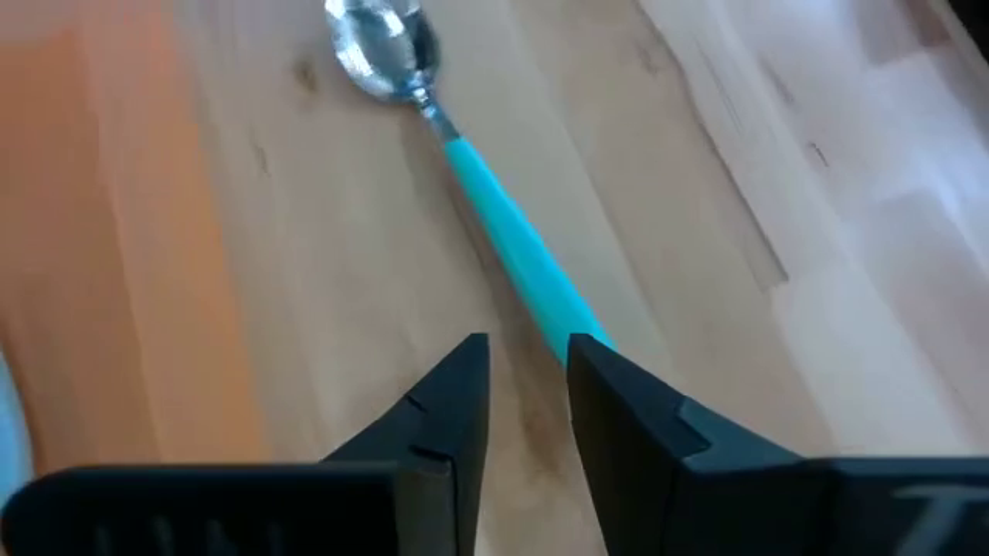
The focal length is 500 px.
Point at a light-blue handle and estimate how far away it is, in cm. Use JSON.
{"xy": [561, 311], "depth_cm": 18.2}
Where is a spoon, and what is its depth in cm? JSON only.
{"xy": [387, 47], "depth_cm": 20.5}
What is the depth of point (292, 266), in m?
0.197
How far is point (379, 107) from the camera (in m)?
0.212
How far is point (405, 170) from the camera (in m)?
0.206
